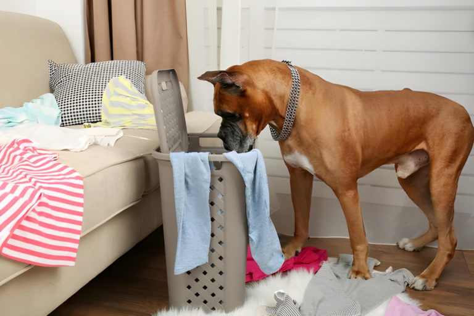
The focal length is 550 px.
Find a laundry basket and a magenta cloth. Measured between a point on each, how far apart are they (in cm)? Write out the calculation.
Laundry basket: at (222, 208), depth ≈ 163.0 cm
Magenta cloth: at (291, 263), depth ≈ 203.6 cm
Offset across the image ≈ 34.3 cm
Depth offset = 203.6 - 163.0 = 40.6 cm
Total distance = sqrt(offset across the image^2 + depth offset^2) = sqrt(34.3^2 + 40.6^2) = 53.1 cm
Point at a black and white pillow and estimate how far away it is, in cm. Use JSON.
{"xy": [89, 86], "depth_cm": 228.3}
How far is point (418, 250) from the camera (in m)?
2.279
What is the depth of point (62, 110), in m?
2.231
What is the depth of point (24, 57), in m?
2.280
